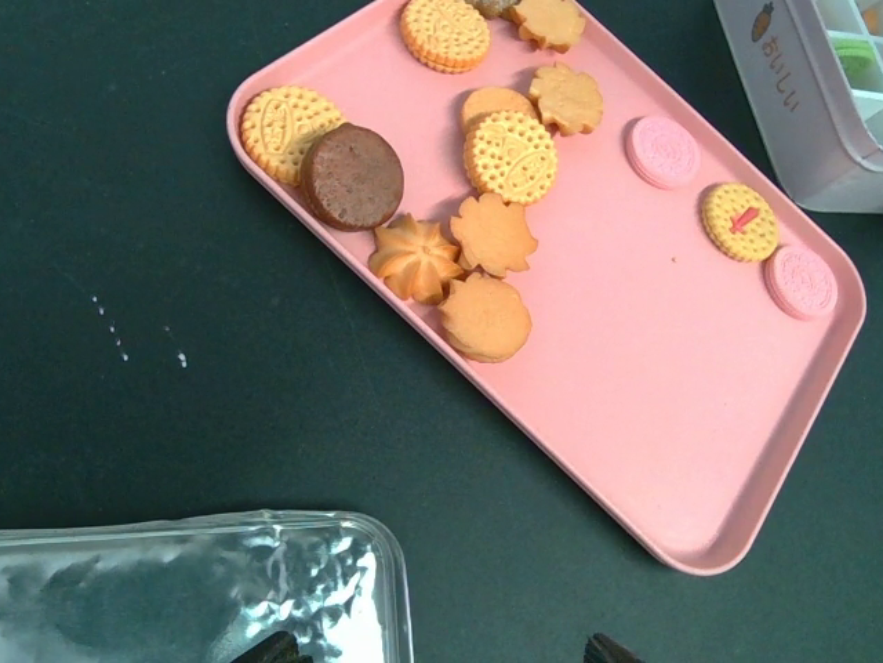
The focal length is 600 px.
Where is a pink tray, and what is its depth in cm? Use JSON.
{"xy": [667, 380], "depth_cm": 29.0}
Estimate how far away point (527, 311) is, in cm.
26.3
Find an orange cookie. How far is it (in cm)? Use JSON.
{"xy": [564, 90], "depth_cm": 31.5}
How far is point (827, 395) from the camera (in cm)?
31.9
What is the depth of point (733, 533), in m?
0.270
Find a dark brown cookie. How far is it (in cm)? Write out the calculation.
Pixel: (349, 171)
Opposite edges: (327, 134), (379, 224)
Size in the image = √((379 - 327)² + (224 - 134)²) = 104 px
Physical size ≈ 4.2 cm
Depth = focal length · physical size / size in the image = 600 · 4.2 / 104 = 24.2 cm
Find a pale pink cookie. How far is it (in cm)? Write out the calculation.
Pixel: (800, 279)
Opposite edges: (772, 255), (829, 311)
Size in the image = √((829 - 772)² + (311 - 255)²) = 80 px
Physical size ≈ 4.4 cm
Depth = focal length · physical size / size in the image = 600 · 4.4 / 80 = 33.0 cm
